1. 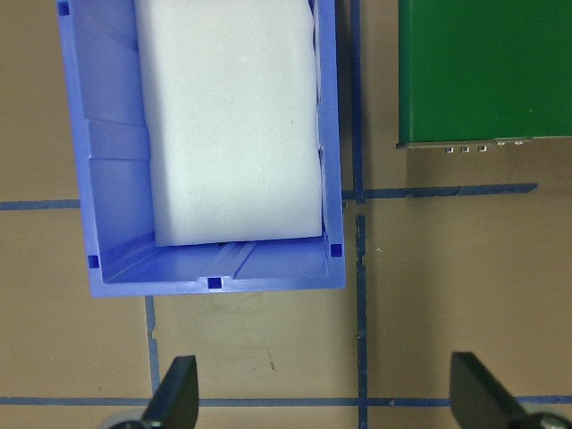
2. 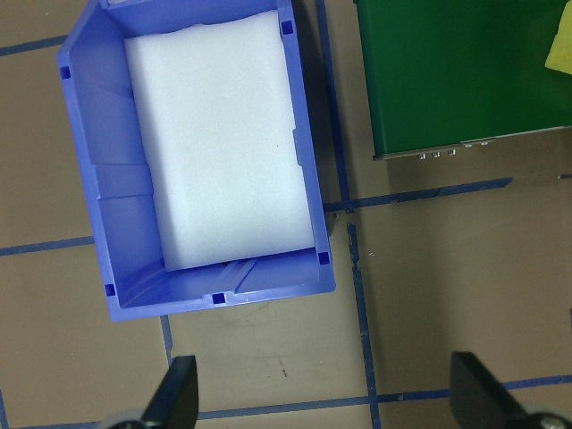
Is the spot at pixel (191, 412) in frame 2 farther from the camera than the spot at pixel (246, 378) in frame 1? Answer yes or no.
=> no
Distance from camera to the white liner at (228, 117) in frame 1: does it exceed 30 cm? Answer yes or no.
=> yes
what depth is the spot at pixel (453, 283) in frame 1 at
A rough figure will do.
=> 44 cm
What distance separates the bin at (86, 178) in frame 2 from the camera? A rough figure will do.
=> 36 cm
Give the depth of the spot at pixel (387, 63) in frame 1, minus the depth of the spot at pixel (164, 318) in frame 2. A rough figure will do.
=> -9 cm
